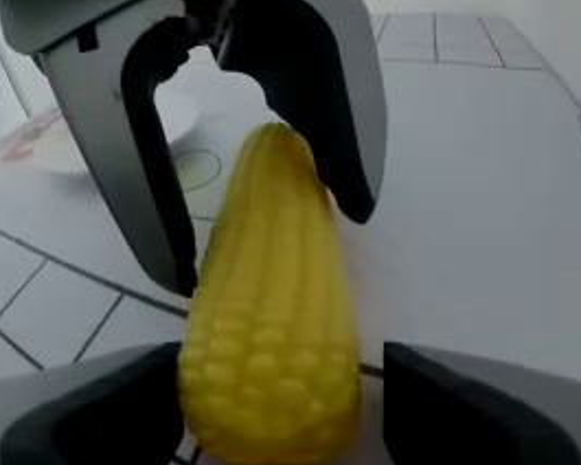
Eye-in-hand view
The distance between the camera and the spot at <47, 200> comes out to 209 millimeters.
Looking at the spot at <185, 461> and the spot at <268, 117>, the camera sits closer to the spot at <185, 461>.
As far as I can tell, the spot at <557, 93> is 216 millimeters from the camera.
